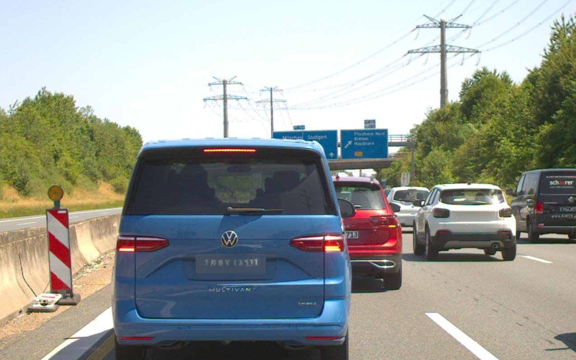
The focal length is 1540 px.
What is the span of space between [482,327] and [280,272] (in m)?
4.98

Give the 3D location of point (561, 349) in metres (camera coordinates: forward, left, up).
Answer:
(14.20, -2.53, -1.55)

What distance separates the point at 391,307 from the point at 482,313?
1266 millimetres

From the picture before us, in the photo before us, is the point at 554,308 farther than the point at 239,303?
Yes

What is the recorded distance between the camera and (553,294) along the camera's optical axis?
20.9 metres

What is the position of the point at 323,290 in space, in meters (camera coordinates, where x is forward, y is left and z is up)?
(11.67, -0.27, -0.84)

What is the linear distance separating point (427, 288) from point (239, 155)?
10643mm

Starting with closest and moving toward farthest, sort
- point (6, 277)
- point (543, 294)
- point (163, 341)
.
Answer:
point (163, 341) < point (6, 277) < point (543, 294)

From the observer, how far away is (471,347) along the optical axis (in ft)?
46.6

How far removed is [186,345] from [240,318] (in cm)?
74

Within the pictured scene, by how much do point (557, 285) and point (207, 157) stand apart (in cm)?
1192

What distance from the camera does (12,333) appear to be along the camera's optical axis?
15689mm

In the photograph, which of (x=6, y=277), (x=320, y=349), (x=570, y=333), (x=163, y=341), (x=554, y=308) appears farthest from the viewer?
(x=554, y=308)

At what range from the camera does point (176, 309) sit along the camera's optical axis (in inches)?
460

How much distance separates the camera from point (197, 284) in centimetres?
1168

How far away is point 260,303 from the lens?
11.7 m

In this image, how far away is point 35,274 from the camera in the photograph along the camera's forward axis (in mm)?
19519

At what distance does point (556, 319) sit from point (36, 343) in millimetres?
6025

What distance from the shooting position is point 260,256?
1166cm

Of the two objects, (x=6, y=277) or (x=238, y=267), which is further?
(x=6, y=277)

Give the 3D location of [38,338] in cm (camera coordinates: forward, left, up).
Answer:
(1507, 245, -154)

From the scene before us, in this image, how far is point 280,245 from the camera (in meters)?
11.7
